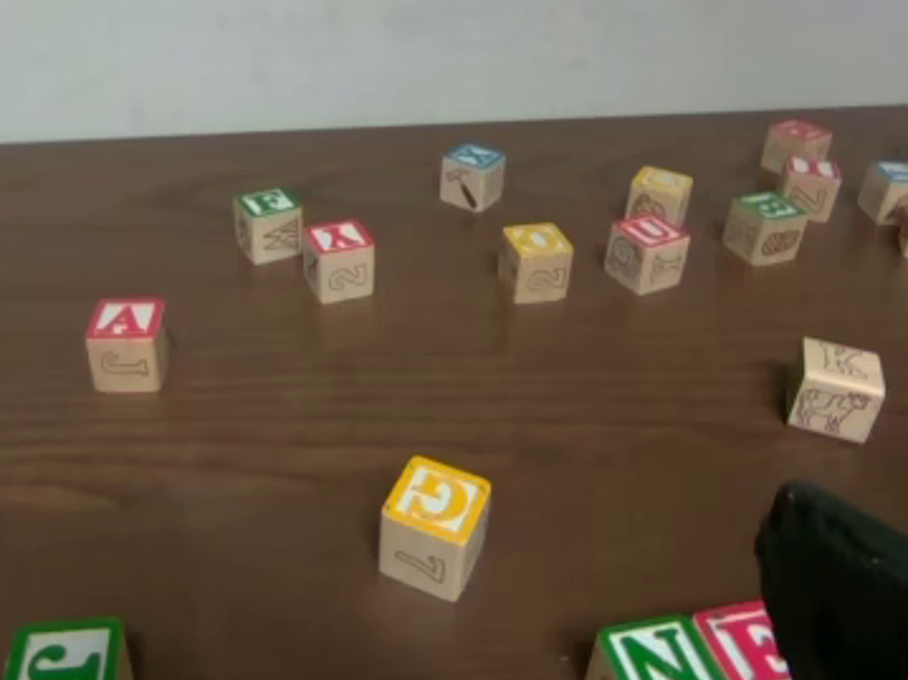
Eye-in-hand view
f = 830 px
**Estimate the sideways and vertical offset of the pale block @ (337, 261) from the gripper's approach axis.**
left: 1.0 centimetres, down: 12.2 centimetres

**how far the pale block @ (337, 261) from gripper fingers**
about 32.3 centimetres

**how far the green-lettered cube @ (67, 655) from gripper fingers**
about 17.5 centimetres

